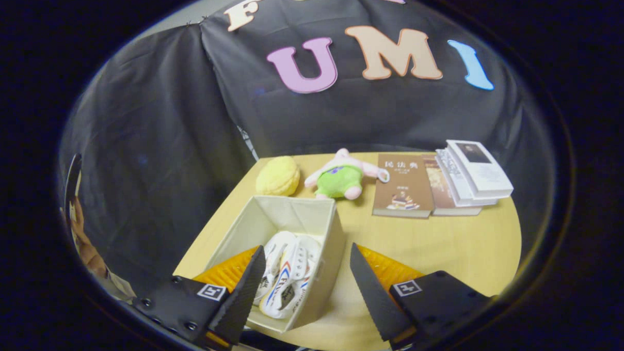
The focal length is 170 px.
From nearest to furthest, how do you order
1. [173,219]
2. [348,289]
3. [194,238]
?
[348,289] → [173,219] → [194,238]

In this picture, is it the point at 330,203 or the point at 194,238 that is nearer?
the point at 330,203

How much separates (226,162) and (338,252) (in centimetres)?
82.6

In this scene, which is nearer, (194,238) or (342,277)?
(342,277)

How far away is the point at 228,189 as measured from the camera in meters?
0.890

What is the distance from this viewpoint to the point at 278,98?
0.759 meters

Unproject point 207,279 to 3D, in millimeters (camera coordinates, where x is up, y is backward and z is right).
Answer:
(-75, -73, -67)

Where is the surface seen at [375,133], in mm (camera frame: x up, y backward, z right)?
(227, -730, 294)

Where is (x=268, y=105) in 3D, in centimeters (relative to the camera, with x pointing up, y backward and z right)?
(42.1, -79.5, -22.3)

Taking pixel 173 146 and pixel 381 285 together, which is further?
pixel 173 146

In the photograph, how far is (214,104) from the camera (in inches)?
30.07

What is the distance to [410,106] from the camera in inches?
22.84

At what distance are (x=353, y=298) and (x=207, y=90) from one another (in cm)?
116.7

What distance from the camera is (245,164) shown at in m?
1.002

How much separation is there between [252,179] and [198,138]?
388mm

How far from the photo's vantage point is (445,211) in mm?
338

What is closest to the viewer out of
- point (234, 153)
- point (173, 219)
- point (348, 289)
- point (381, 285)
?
point (381, 285)

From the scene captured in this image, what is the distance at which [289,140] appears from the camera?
0.902 m

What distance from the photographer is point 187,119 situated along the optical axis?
24.91 inches

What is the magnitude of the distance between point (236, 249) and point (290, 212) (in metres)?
0.154

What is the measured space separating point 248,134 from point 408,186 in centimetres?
91.0

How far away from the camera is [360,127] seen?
73.5 cm

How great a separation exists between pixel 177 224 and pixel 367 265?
0.852 metres
